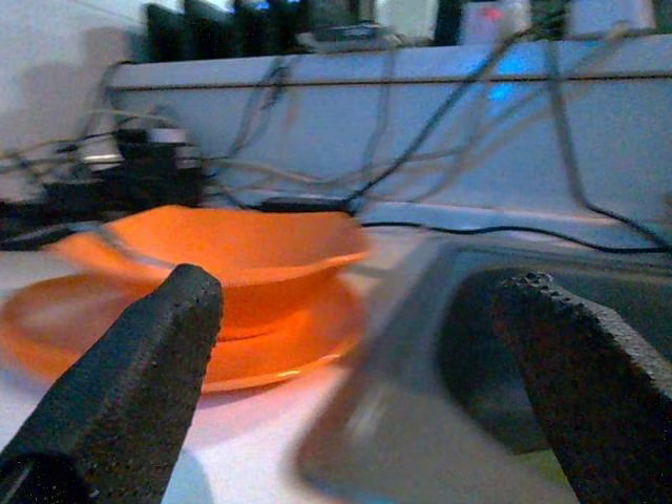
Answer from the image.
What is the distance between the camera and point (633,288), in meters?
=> 0.433 meters
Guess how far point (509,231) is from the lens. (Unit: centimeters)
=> 54.8 centimeters
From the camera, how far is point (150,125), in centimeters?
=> 73.6 centimeters
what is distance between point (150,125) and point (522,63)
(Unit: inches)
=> 23.2 inches
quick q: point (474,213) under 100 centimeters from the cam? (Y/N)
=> Y
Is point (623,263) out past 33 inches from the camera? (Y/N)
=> N
